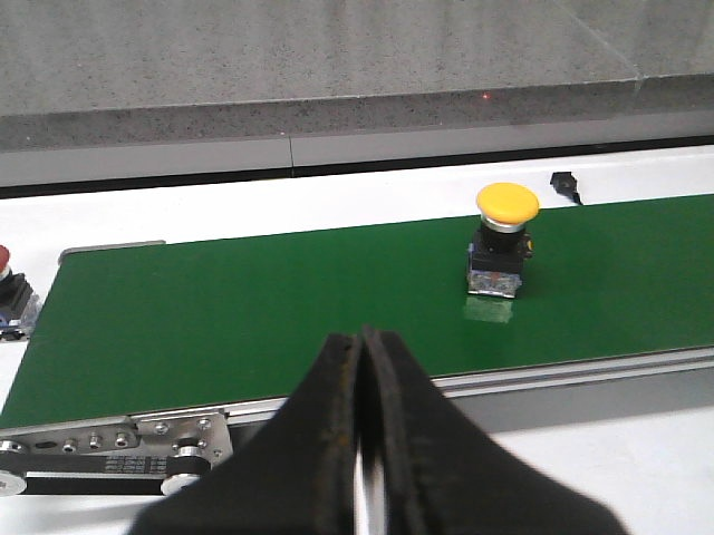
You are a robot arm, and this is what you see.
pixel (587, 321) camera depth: 14.3 inches
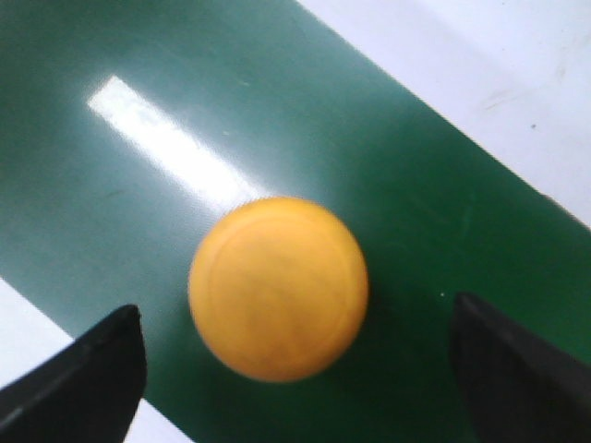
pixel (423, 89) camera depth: 9.6 inches
